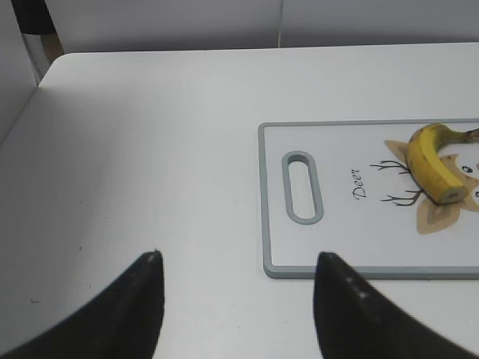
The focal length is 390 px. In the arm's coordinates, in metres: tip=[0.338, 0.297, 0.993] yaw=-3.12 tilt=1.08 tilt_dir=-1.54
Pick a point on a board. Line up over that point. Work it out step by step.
Board: at (292, 260)
Where the gripper would land: below the image
Gap right in the image ≈ 0.056 m
Gap up in the image ≈ 0.140 m
Image right, in the arm's axes = (cos(yaw), sin(yaw)) = (cos(-3.12), sin(-3.12)) = (-1.000, -0.022)
Image up, in the arm's axes = (-sin(yaw), cos(yaw)) = (0.022, -1.000)
Move = gap right × image right + gap up × image up = 0.056 × (-1.000, -0.022) + 0.140 × (0.022, -1.000) = (-0.053, -0.141) m
Goal = tip + move = (0.338, 0.297) + (-0.053, -0.141) = (0.285, 0.156) m
Distance to move = √((-0.053)² + (-0.141)²) = 0.151 m
Lined up before the move (within 0.02 m)? 0.151 ≥ 0.02, so no
